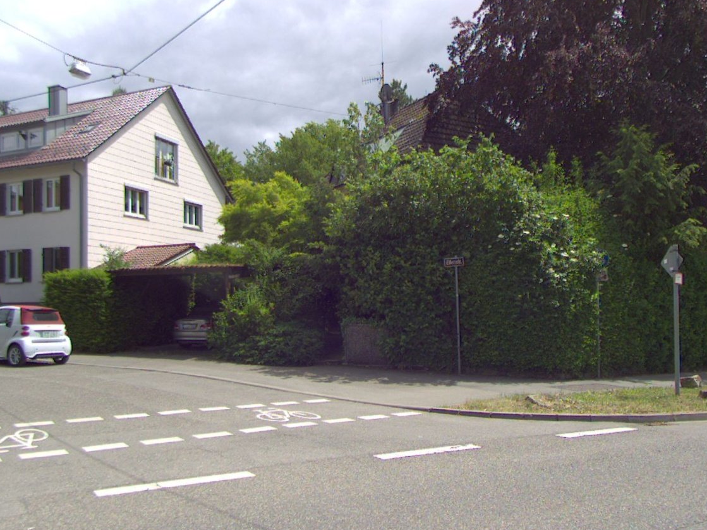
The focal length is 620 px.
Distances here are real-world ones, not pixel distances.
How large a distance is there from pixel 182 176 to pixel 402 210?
18.2 meters

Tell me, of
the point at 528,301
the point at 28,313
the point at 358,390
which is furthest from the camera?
the point at 28,313

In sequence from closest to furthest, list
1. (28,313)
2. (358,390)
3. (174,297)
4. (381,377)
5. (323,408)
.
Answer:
(323,408), (358,390), (381,377), (28,313), (174,297)

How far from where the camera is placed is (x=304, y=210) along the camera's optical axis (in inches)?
747

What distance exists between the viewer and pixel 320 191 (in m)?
18.8

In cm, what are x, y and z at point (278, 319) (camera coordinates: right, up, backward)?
(-215, -151, -1748)

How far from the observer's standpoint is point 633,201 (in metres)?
17.1

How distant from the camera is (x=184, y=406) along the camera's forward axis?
9.80m

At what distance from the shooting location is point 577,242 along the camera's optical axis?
15.6 metres

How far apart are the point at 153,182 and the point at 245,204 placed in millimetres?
9239

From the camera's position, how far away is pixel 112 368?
14.3m

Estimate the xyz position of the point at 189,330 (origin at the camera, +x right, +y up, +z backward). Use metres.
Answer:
(-5.29, -2.04, -19.78)

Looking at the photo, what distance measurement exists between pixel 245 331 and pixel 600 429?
1135cm

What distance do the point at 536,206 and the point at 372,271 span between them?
174 inches

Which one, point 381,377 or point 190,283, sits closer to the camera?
point 381,377

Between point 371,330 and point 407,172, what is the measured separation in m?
4.08

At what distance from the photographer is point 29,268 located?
26.2 meters

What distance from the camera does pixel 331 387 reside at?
12.3 m

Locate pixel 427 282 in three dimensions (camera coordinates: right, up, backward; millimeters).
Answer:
(1853, -429, -15771)

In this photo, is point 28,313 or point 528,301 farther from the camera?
point 28,313

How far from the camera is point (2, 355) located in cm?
1649

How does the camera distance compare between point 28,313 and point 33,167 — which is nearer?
point 28,313

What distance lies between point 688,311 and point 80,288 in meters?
17.9
